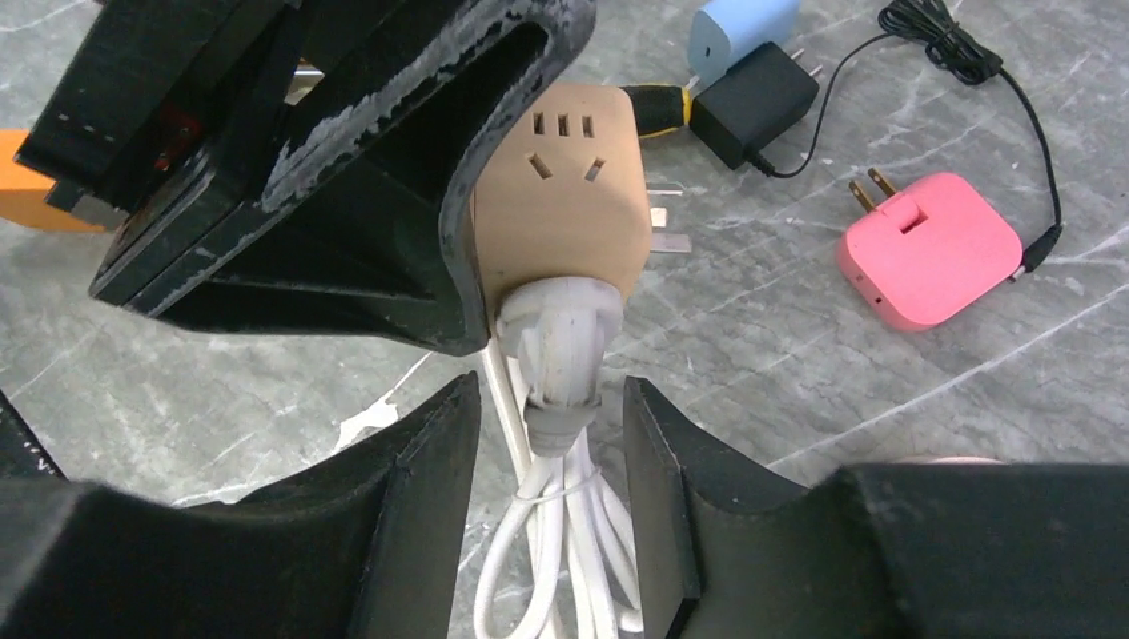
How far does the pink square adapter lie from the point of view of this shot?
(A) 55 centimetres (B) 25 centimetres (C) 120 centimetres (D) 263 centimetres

B

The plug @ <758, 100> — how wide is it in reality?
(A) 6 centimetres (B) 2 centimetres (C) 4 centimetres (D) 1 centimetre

C

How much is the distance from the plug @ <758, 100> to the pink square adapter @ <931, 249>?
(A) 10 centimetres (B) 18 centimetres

A

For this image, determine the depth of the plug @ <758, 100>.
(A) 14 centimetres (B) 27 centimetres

B

